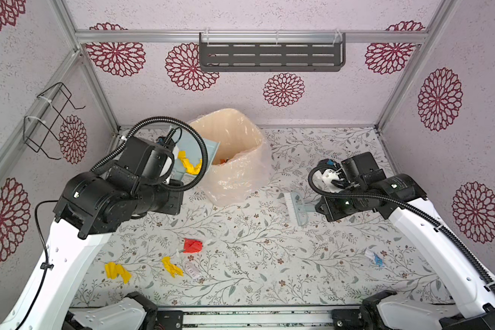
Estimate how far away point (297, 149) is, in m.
1.165
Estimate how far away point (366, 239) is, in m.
0.918
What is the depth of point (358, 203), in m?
0.610
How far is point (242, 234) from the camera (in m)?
0.928
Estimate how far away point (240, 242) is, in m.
0.911
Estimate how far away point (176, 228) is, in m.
0.948
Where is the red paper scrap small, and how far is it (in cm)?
(189, 245), 88.9 cm
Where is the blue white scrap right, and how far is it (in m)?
(372, 255), 0.869 m
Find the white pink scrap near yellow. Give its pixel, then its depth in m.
(192, 269), 0.848 m
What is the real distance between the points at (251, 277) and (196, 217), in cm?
27.2
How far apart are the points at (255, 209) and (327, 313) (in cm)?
37.6
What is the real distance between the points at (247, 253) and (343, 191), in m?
0.379
